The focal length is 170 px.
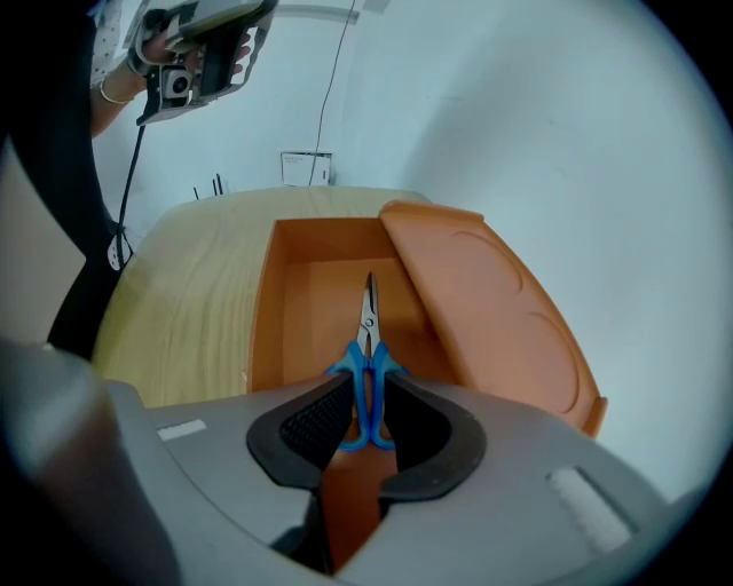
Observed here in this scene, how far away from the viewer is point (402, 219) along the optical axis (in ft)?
0.537

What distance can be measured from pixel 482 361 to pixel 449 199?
360 millimetres

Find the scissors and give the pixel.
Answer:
(368, 333)

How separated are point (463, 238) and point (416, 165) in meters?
0.376

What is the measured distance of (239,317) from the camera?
5.37 inches

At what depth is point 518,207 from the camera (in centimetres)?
20.4

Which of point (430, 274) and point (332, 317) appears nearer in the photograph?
point (430, 274)

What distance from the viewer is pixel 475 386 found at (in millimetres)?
83

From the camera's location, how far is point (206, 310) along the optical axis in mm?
132

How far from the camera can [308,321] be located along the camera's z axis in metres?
0.148

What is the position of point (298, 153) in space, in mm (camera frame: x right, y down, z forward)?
(-394, -782, 794)

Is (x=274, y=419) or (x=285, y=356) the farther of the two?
(x=285, y=356)

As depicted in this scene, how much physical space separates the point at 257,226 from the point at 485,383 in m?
0.307

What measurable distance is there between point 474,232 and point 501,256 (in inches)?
1.60

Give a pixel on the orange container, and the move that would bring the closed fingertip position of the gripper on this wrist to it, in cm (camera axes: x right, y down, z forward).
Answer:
(266,315), offset (-5.9, -3.7, -0.4)

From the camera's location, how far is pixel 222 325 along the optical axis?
12.8 centimetres

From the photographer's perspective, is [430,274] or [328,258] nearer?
[430,274]

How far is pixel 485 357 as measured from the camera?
0.094m

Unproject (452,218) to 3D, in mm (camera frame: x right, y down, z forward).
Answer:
(98, -84, 178)
